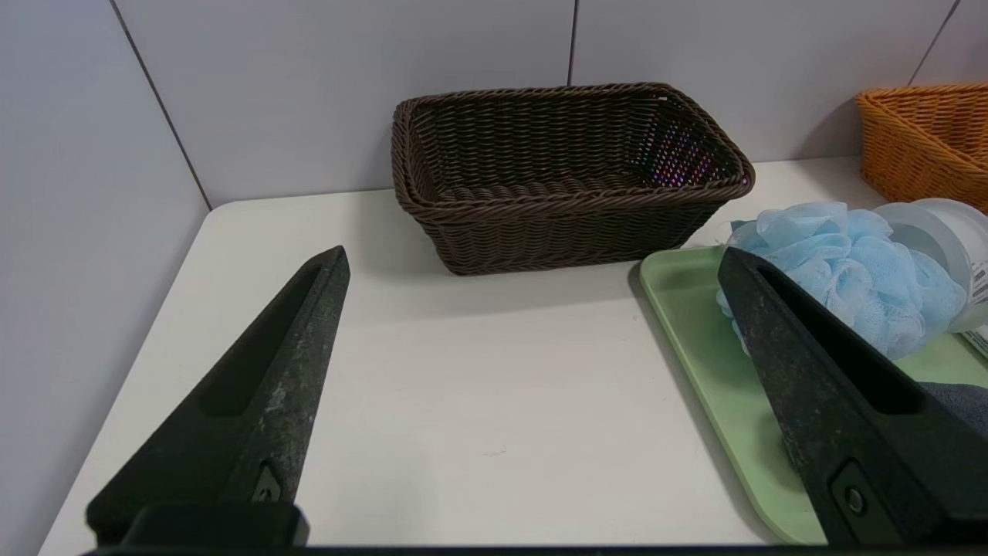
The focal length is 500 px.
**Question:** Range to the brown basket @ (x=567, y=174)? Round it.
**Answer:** 57 cm

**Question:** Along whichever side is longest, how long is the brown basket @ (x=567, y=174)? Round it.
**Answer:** 29 cm

